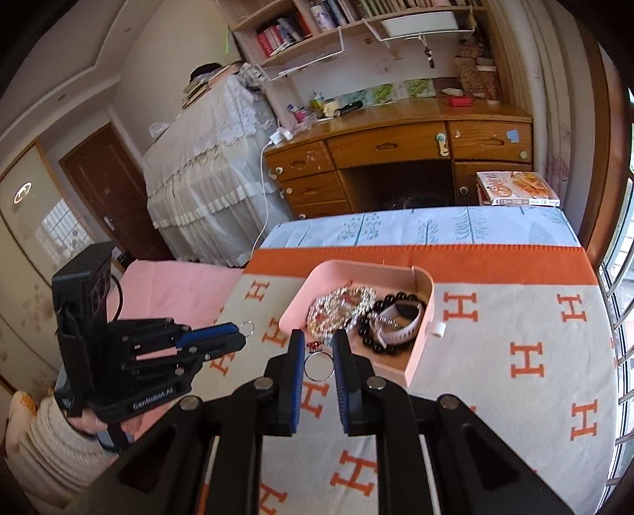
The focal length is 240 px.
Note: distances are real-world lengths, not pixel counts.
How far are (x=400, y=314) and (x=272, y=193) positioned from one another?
3.803 feet

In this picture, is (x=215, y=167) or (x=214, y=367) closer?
(x=214, y=367)

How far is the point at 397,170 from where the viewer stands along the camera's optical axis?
1098 mm

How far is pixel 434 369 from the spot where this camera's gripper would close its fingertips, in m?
0.180

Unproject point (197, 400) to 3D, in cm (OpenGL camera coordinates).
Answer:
(-4.1, -4.4, -6.7)

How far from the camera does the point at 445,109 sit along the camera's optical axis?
67.5 centimetres

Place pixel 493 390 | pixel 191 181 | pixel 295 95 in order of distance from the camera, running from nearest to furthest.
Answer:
pixel 493 390 < pixel 295 95 < pixel 191 181

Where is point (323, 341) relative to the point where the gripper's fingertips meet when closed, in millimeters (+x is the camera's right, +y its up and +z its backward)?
(7, -52, -177)

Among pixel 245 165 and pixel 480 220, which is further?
pixel 245 165

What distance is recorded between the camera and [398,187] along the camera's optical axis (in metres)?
1.233

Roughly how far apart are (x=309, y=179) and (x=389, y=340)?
1002 mm

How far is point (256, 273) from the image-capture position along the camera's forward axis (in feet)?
1.615

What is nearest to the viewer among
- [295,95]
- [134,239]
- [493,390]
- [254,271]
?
[493,390]

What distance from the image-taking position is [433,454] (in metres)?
0.054

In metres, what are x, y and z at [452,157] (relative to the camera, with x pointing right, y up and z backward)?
(0.499, 0.427, -0.724)

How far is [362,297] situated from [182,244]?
2.071 meters

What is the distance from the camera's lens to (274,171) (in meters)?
1.125

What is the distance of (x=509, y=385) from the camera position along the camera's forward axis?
0.177 m

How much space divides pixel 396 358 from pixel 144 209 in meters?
3.476

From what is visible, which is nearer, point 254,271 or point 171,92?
point 254,271

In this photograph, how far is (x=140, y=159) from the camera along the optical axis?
88.76 inches

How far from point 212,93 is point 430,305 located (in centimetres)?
149.7

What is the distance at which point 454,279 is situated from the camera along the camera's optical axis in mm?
299

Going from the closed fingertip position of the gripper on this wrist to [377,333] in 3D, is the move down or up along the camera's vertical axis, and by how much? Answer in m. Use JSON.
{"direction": "down", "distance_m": 0.030}

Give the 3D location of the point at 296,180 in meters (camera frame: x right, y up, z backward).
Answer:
(-0.105, 0.454, -1.127)

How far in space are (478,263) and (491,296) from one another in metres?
0.061

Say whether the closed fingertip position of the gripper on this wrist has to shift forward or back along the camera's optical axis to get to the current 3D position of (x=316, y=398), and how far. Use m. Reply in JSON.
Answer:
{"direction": "forward", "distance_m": 0.137}
